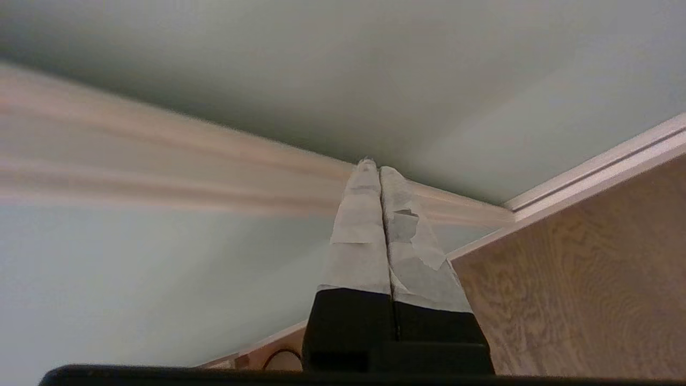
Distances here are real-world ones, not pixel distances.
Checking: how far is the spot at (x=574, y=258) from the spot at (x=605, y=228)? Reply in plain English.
From the spot at (x=574, y=258) to the spot at (x=605, y=228) it is 8.4 centimetres.
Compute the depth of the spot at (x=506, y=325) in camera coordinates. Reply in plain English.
The z-distance from the camera to the spot at (x=506, y=325) is 76.2 centimetres.
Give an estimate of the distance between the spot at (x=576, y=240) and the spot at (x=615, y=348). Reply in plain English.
Going straight from the spot at (x=576, y=240) to the spot at (x=615, y=348) covers 21.4 centimetres.
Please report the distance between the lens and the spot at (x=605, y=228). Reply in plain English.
The distance between the camera and the spot at (x=605, y=228) comes out to 69.2 centimetres.
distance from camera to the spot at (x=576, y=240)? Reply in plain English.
The scene depth at the spot at (x=576, y=240) is 71.5 centimetres.
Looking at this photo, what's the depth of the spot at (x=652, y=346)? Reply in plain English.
Judging by eye, the spot at (x=652, y=346) is 63.2 centimetres from the camera.
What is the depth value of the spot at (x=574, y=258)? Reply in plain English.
The distance between the camera and the spot at (x=574, y=258) comes out to 71.2 centimetres.
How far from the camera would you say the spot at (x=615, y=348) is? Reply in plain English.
The camera is separated from the spot at (x=615, y=348) by 65.9 centimetres.
